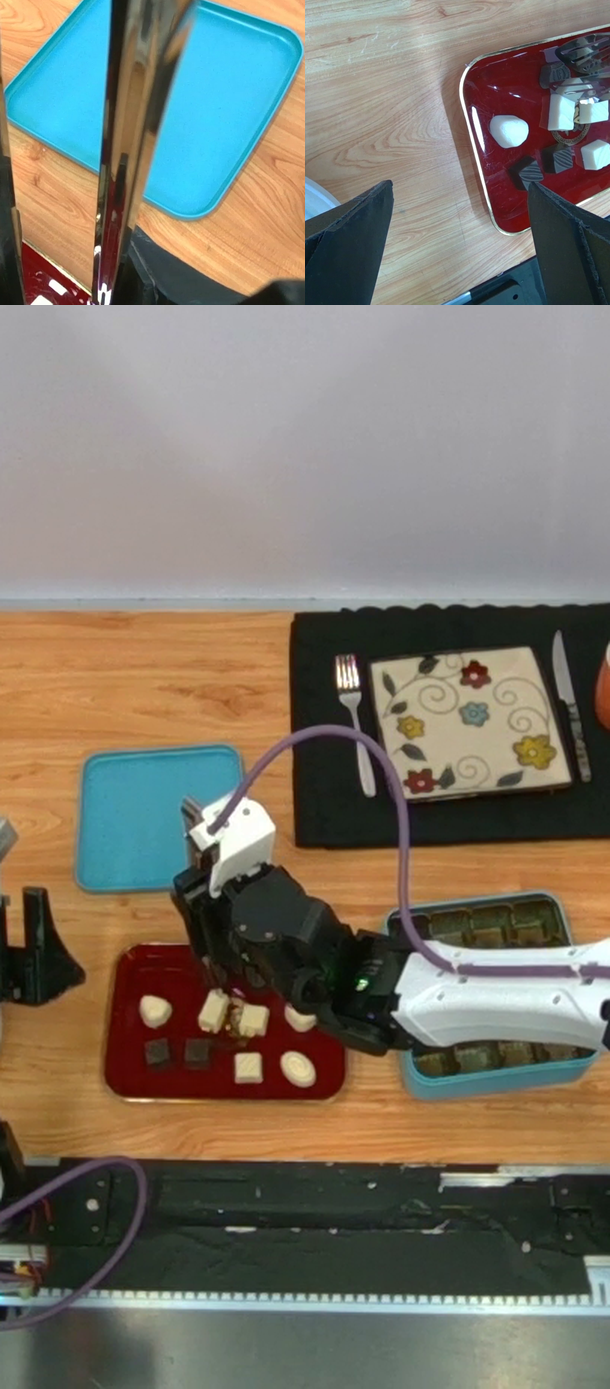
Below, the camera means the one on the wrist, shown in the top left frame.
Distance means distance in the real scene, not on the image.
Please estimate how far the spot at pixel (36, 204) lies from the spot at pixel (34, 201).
0.3 cm
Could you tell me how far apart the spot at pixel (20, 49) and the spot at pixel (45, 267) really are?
19.8 cm
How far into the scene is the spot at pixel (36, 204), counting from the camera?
28.8 cm
